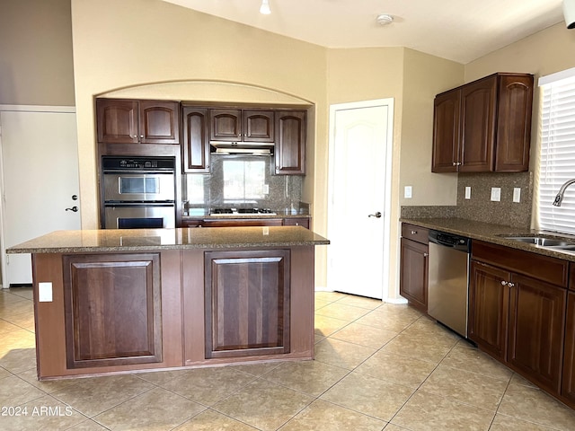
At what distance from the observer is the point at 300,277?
277cm

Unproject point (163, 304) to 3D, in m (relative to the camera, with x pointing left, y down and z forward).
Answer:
(0.83, 0.60, 2.61)

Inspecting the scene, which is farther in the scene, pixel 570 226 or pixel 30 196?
pixel 30 196

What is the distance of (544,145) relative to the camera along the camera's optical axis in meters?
3.17

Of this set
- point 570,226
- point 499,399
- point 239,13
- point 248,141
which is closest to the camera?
point 499,399

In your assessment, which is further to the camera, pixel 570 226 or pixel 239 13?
pixel 239 13

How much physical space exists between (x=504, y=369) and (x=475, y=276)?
671 millimetres

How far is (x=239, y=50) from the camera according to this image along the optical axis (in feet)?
13.7

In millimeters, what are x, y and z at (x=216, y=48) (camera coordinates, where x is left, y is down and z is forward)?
(741, -1760, 4117)

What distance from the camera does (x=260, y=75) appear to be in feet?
13.9

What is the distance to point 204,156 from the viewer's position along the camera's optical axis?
14.8 ft

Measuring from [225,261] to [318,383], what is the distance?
39.3 inches

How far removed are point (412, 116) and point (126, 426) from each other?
3.65 meters

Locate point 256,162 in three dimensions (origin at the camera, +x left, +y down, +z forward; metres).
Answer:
(0.40, -0.67, 5.01)

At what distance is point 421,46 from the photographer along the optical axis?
3.92m

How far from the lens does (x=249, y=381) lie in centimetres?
253

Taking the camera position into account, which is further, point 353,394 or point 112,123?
point 112,123

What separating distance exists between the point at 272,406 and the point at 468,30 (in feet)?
11.0

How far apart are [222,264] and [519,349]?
2.02m

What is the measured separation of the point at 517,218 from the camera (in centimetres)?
343

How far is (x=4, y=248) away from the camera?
15.1 ft

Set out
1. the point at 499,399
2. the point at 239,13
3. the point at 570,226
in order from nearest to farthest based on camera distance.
the point at 499,399
the point at 570,226
the point at 239,13

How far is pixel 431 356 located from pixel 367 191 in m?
1.89
